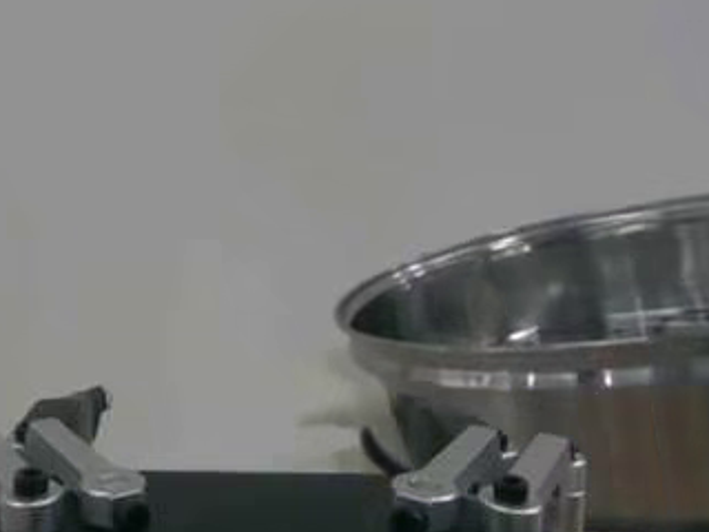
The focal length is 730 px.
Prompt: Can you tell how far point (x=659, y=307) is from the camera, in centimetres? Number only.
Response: 53.3

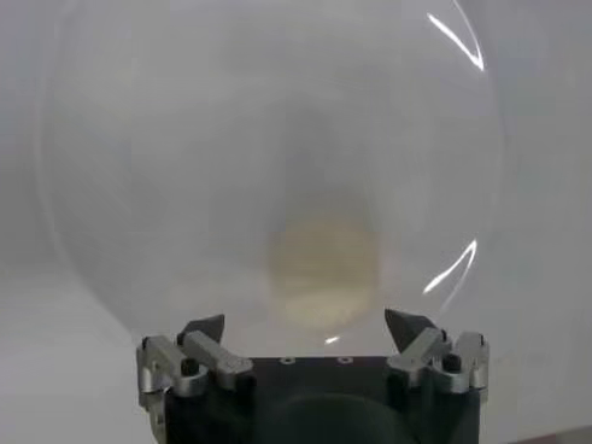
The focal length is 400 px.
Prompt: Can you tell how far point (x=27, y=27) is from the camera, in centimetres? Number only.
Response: 23.5

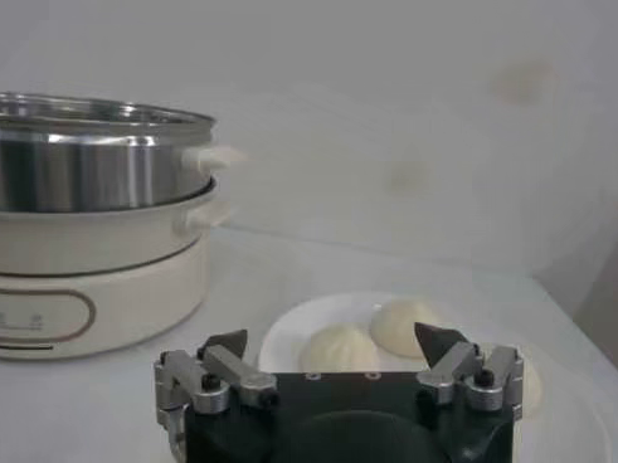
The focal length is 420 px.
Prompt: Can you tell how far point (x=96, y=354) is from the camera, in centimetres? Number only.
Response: 40.7

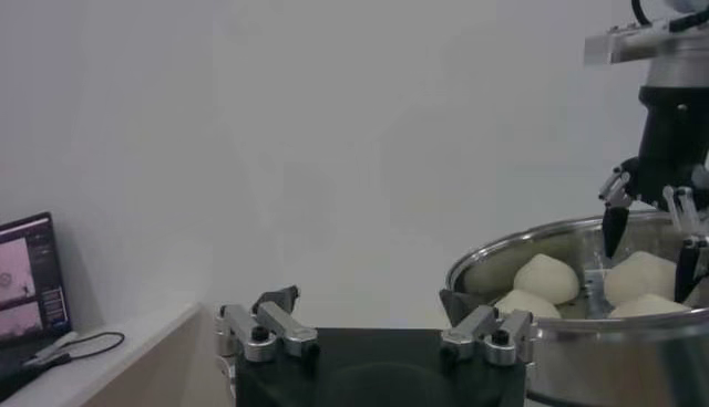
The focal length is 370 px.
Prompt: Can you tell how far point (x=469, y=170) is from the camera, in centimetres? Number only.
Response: 65.4

